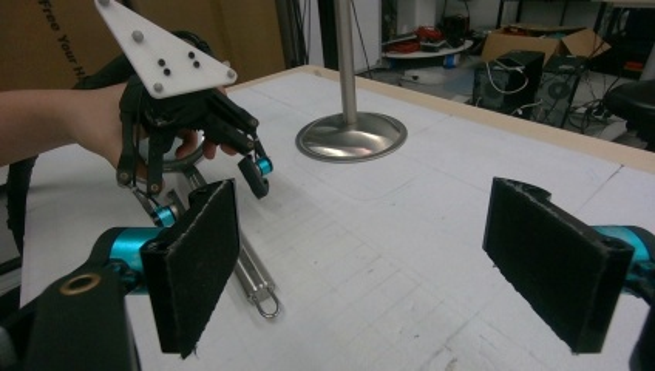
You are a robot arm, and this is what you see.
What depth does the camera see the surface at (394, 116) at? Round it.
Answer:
I'd estimate 0.49 meters.
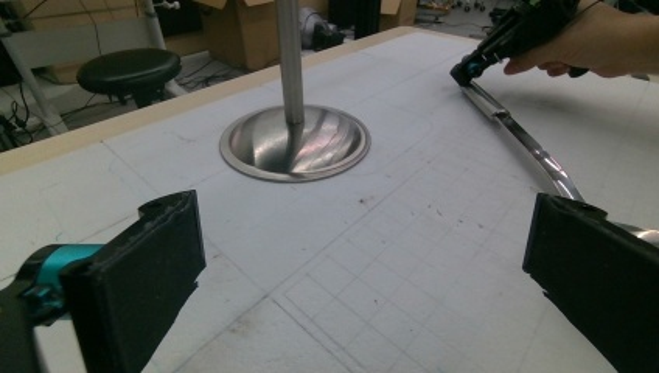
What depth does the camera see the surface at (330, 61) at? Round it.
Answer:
I'd estimate 0.53 meters.
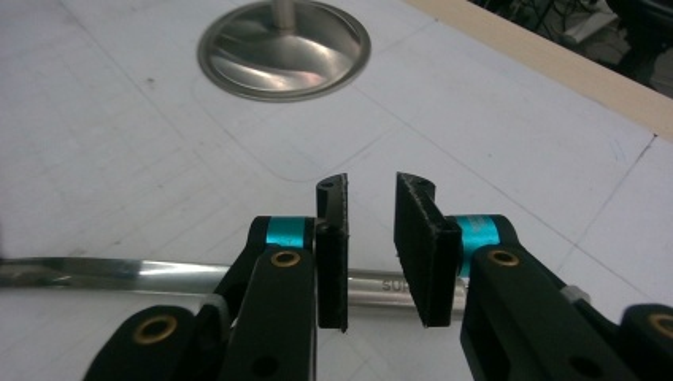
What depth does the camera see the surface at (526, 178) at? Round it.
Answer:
I'd estimate 0.22 meters.
